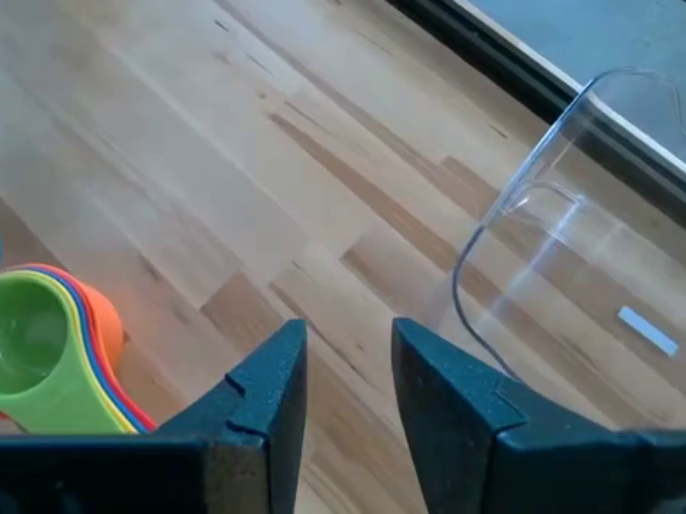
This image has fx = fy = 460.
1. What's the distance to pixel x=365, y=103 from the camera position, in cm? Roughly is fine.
about 35cm
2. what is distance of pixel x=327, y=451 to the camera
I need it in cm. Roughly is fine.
about 29cm
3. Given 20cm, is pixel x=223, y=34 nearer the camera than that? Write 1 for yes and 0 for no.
0
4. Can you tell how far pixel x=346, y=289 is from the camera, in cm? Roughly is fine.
about 32cm
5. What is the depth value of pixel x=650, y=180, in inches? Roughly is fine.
about 13in
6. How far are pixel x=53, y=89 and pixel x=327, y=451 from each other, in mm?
about 335mm
